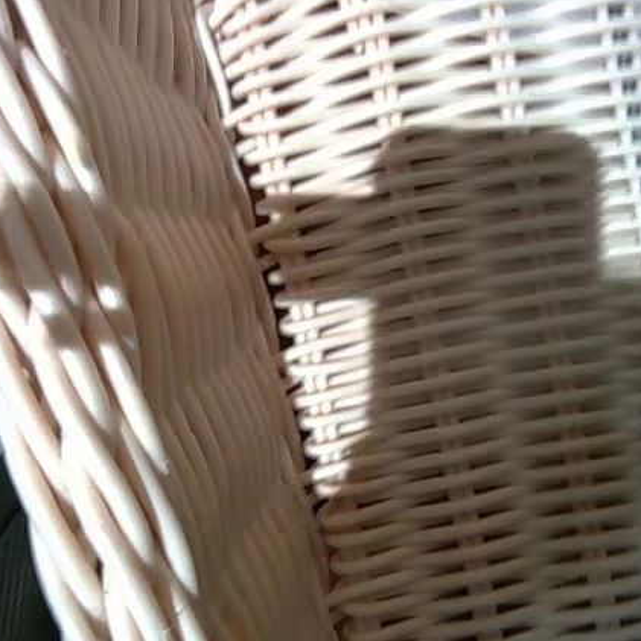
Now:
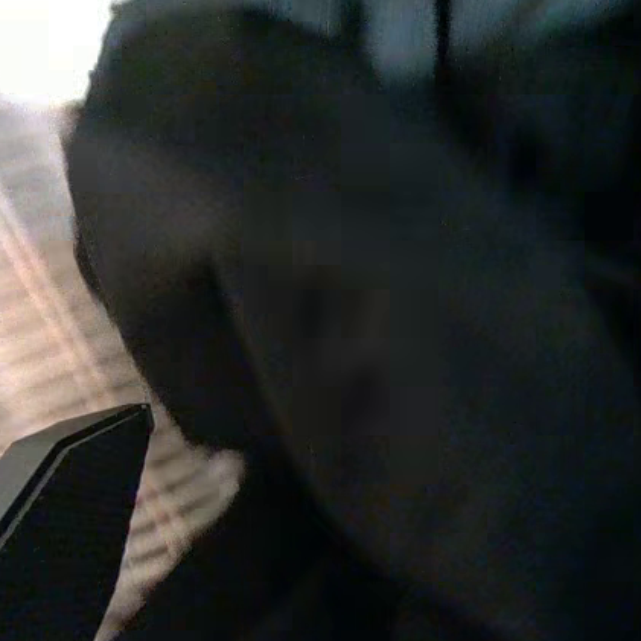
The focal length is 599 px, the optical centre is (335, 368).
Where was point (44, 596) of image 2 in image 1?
on the gripper
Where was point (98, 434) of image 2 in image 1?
on the gripper
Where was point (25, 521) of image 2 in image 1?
on the gripper
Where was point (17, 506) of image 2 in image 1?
on the gripper
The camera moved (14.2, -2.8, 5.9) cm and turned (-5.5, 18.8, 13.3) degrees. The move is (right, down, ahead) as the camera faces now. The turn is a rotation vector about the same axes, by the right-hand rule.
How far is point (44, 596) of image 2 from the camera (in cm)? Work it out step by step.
Match in image 1: it moves with the camera, so can't triangulate
Estimated depth: about 7.9 cm
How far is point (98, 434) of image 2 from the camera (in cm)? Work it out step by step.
Match in image 1: it moves with the camera, so can't triangulate
Estimated depth: about 9.4 cm
